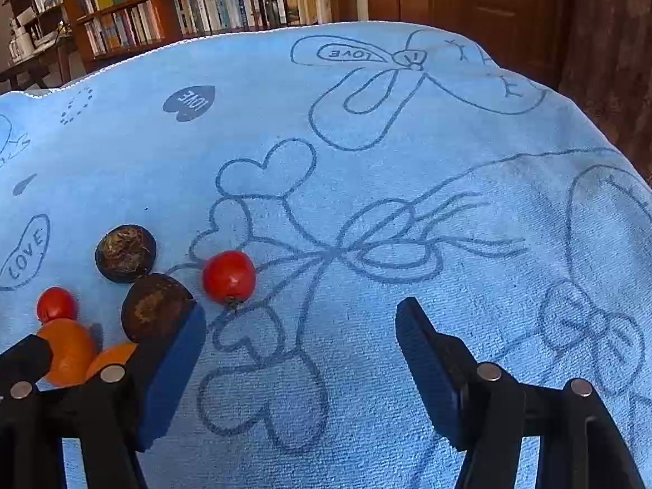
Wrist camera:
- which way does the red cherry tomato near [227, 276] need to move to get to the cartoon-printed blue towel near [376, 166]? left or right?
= right
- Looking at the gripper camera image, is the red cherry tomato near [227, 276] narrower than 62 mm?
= Yep.
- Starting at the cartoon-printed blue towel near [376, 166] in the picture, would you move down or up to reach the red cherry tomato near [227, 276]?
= down
